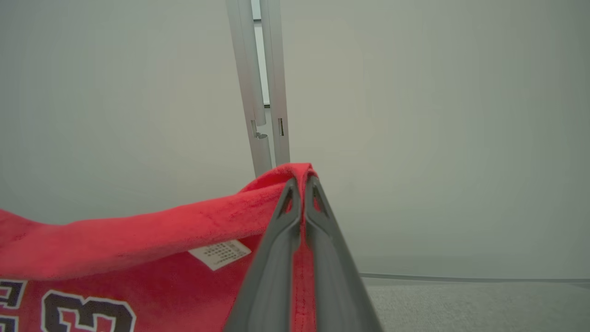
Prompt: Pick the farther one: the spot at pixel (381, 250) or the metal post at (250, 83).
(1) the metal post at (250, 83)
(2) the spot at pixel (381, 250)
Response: (2)

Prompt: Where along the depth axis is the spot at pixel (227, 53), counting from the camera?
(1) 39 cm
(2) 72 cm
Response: (1)

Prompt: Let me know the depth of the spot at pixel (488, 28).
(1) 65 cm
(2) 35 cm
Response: (2)

